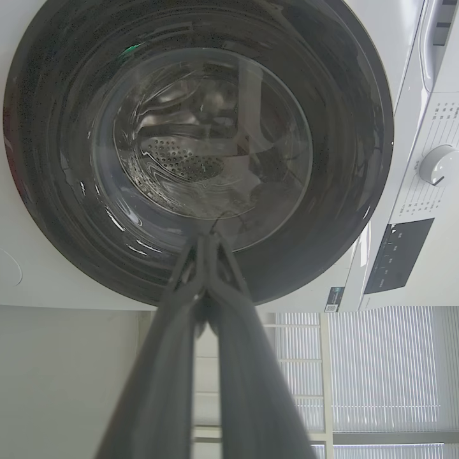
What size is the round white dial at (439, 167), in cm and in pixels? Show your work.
Actual size: about 5.7 cm
Opposite edges: (431, 184), (451, 146)
Size in the image = sqrt((451 - 431)^2 + (184 - 146)^2) = 43 px
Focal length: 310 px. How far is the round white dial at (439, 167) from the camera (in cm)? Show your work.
Distance from the camera = focal length * actual size / size in the image = 310 * 5.7 / 43 = 41.1 cm
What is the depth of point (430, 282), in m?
0.571
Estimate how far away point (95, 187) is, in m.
0.452
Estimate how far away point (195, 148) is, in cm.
47.6
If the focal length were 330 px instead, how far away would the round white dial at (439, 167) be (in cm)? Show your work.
Distance from the camera = focal length * actual size / size in the image = 330 * 5.7 / 43 = 43.7 cm
